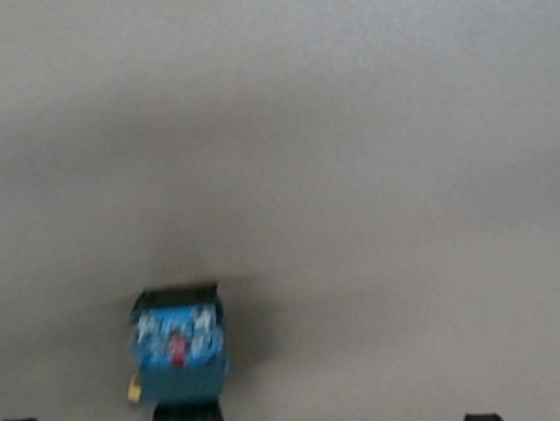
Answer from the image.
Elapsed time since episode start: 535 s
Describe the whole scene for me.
A plain grey-beige surface fills most of the frame, with soft shadows across it. Near the bottom left is a small dark object with a blue patterned face, a red patch in the middle and a yellow bit on one side. A couple of small dark shapes poke in at the bottom edge.
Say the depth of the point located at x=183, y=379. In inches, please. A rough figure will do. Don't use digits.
Eleven inches.
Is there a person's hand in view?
No, no hand visible.
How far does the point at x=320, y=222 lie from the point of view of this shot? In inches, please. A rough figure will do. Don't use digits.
Twelve inches.
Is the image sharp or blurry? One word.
Blurry
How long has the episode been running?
535 s
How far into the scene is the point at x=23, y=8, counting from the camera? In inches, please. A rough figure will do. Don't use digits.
Eleven inches.
